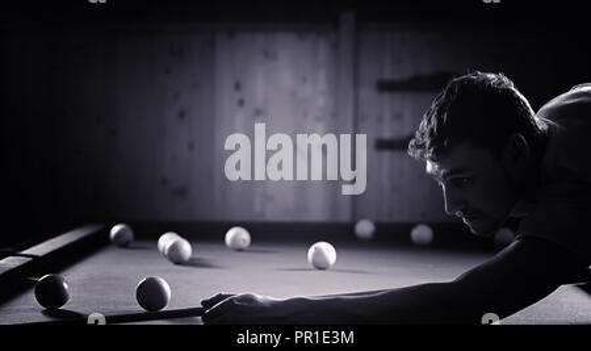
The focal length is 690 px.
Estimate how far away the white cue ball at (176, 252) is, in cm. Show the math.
Edges: (164, 250), (192, 250)
Physical size ≈ 16.6 cm
Size in the image = 192 - 164 = 28 px
Distance from the camera = focal length * physical size / size in the image = 690 * 16.6 / 28 = 409.1 cm
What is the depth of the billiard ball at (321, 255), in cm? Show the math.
Edges: (307, 256), (336, 256)
Physical size ≈ 16.5 cm
Size in the image = 336 - 307 = 29 px
Distance from the camera = focal length * physical size / size in the image = 690 * 16.5 / 29 = 392.6 cm
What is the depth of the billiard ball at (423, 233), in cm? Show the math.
Edges: (410, 234), (433, 234)
Physical size ≈ 17.1 cm
Size in the image = 433 - 410 = 23 px
Distance from the camera = focal length * physical size / size in the image = 690 * 17.1 / 23 = 513.0 cm
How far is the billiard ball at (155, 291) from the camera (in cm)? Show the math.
Edges: (135, 294), (171, 293)
Physical size ≈ 13.6 cm
Size in the image = sqrt((171 - 135)^2 + (294 - 293)^2) = 36 px
Distance from the camera = focal length * physical size / size in the image = 690 * 13.6 / 36 = 260.7 cm
